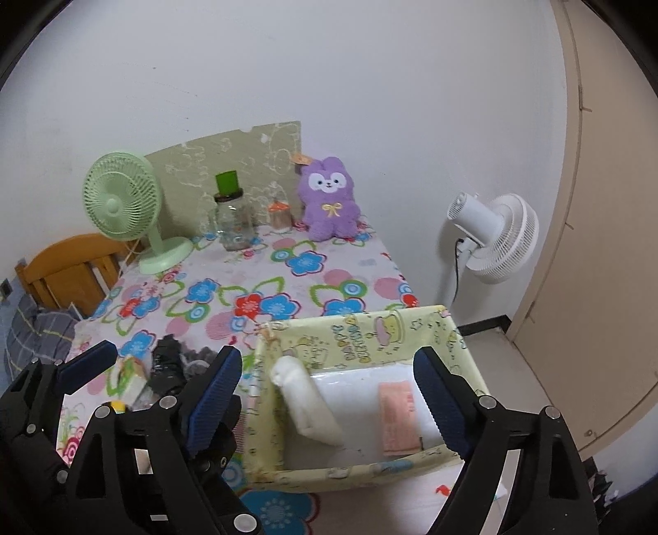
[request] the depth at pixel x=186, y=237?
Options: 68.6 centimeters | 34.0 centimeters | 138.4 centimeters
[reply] 68.6 centimeters
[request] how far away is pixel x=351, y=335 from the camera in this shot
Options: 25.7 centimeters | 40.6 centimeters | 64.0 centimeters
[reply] 25.7 centimeters
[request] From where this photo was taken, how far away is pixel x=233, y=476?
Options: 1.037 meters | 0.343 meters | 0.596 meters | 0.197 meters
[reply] 0.197 meters
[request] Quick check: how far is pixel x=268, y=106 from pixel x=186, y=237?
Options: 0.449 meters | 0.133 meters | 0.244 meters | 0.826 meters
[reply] 0.449 meters
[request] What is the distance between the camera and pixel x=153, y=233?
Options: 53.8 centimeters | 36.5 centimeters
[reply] 53.8 centimeters
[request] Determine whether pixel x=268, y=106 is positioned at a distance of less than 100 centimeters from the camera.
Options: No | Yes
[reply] Yes
